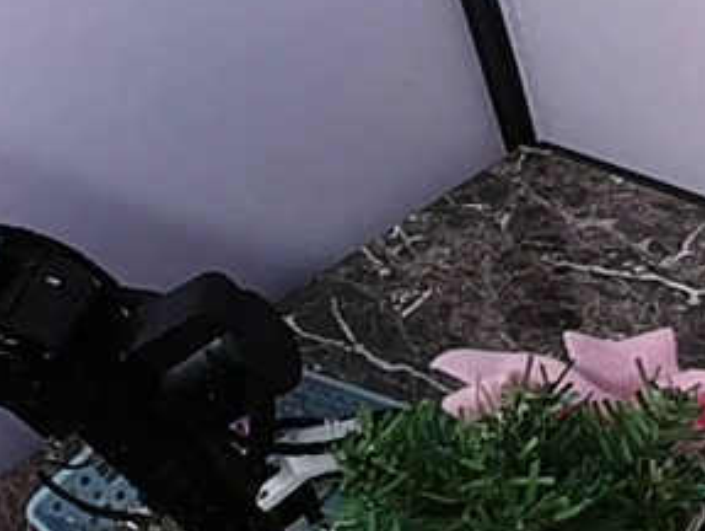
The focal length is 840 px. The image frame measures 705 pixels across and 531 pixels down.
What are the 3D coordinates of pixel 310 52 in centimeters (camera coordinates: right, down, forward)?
(-4.3, -21.5, 83.3)

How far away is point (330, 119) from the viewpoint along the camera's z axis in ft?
2.849

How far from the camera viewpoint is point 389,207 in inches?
37.06

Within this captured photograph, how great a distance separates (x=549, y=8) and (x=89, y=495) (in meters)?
0.637

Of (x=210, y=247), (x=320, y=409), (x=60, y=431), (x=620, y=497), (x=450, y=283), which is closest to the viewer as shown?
(x=620, y=497)

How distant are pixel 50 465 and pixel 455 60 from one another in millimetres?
606

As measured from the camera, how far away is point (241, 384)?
1.310ft

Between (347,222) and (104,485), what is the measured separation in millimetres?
421

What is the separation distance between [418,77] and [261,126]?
0.192 metres

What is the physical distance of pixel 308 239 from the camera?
2.950 feet

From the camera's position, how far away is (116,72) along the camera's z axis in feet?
2.433

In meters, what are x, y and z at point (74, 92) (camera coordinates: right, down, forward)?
(-0.253, -0.156, 0.728)

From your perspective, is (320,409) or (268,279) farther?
(268,279)

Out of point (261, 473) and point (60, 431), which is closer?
point (60, 431)

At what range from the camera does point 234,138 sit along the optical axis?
821 mm

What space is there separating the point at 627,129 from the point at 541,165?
104 millimetres

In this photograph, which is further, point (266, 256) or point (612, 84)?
point (266, 256)

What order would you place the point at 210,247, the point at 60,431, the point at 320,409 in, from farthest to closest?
the point at 210,247 > the point at 320,409 > the point at 60,431

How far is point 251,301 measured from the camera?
425mm

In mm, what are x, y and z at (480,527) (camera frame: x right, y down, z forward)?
(31, 64, 196)

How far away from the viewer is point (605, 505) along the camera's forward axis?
0.206 metres

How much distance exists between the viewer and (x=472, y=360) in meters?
0.286

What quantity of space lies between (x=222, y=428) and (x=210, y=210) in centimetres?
44.5
